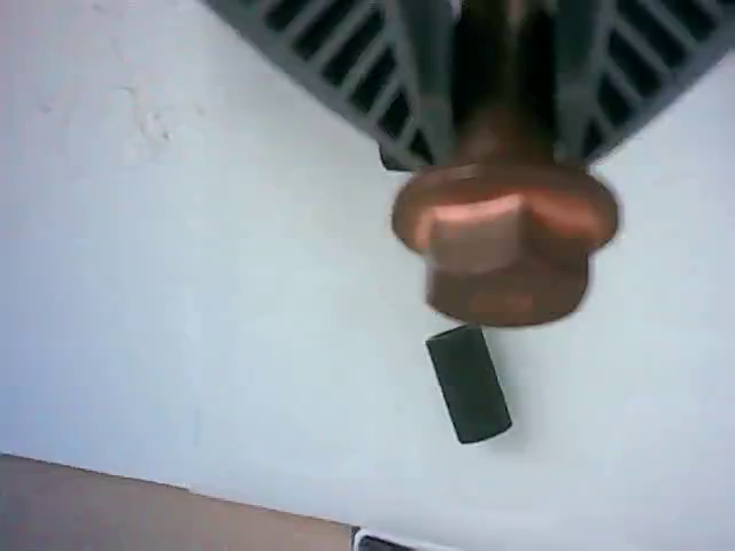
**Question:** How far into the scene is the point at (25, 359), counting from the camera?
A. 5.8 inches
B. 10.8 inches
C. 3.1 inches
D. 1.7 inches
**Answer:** B

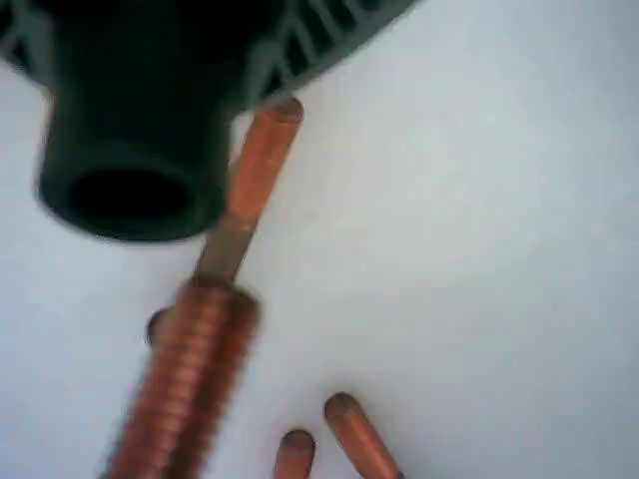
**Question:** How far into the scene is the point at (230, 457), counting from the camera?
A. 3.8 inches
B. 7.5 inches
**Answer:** B

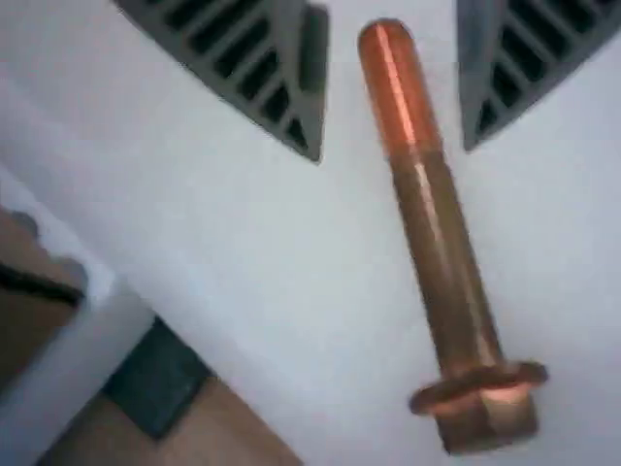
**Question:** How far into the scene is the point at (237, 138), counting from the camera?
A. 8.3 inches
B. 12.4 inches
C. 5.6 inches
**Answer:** C

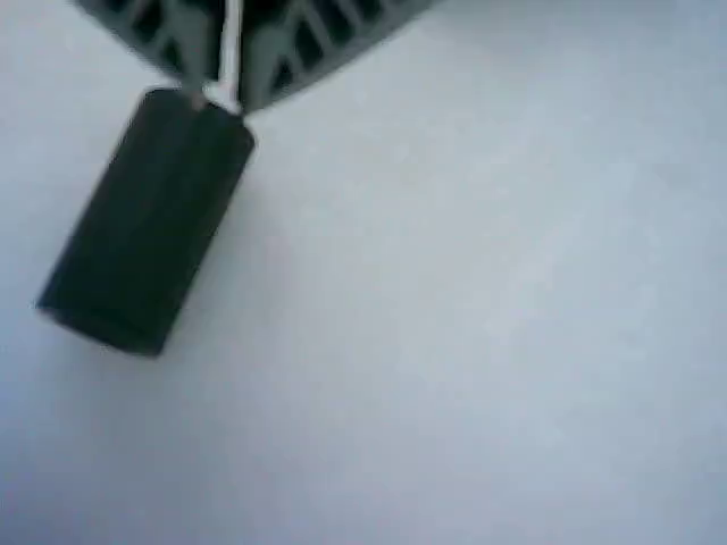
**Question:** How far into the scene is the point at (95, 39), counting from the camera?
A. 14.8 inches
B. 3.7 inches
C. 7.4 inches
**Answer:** C

